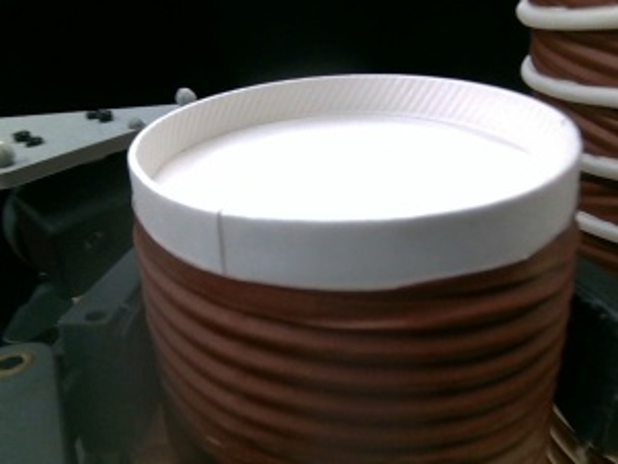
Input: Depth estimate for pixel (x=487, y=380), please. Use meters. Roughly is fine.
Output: Estimated at 0.06 meters.
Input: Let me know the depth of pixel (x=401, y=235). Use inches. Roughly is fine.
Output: That's 2 inches.
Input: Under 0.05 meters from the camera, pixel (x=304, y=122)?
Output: No
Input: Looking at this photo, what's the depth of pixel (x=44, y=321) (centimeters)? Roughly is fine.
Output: Looks like 14 centimeters.
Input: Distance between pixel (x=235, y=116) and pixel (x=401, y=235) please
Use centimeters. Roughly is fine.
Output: Approximately 5 centimeters.
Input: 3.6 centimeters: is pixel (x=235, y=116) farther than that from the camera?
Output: Yes
